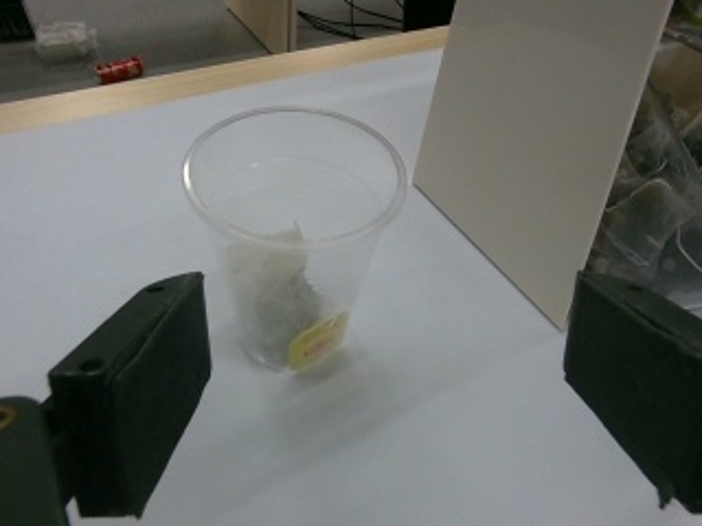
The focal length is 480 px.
Distance of the spot at pixel (696, 134) from camera < 14 cm? (yes/no)
No
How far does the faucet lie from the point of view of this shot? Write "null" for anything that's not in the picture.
null
